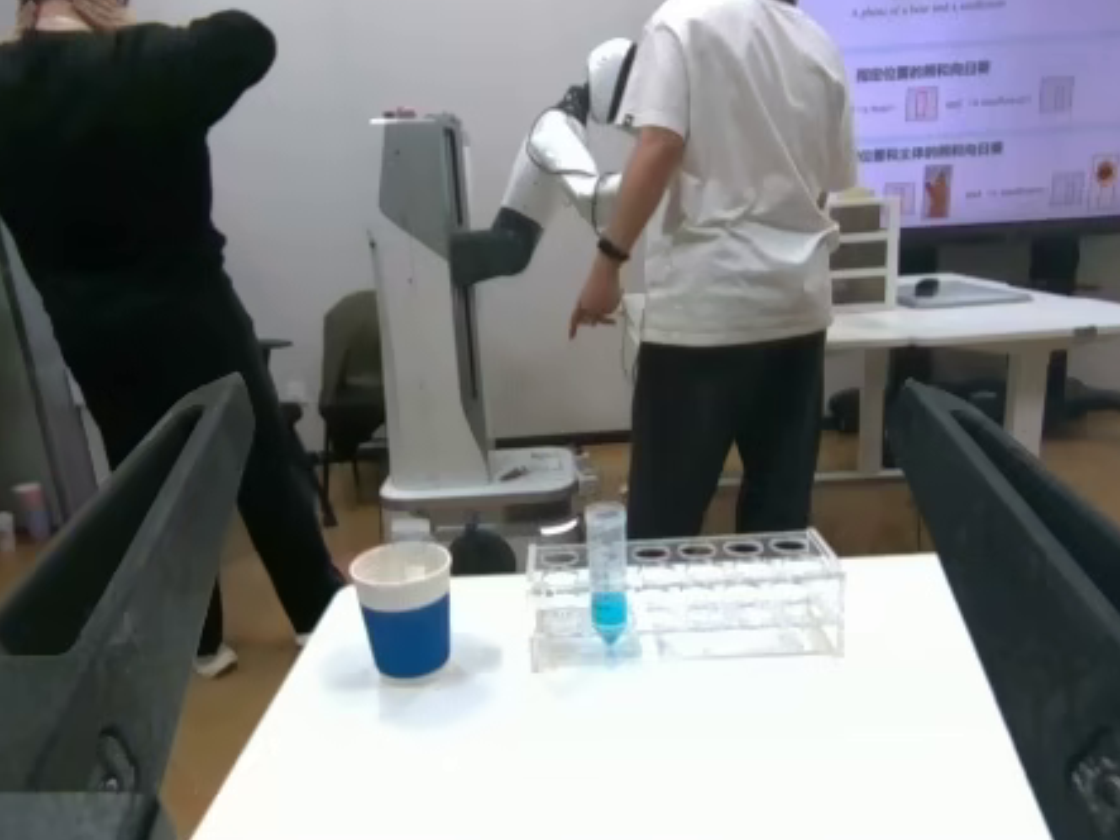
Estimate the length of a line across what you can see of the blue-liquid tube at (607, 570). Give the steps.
Real size ≈ 10.8 cm
Opposite edges: (606, 504), (610, 643)
Size in the image = √((610 − 606)² + (643 − 504)²) = 139 px
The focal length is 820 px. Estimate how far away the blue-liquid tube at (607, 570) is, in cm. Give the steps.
Distance = focal length × real size / size in the image = 820 × 10.8 / 139 = 63.7 cm
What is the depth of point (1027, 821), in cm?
44.3
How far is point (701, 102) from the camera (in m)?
1.396
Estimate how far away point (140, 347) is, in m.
1.531
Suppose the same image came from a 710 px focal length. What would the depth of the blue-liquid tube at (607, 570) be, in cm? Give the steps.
Distance = focal length × real size / size in the image = 710 × 10.8 / 139 = 55.2 cm
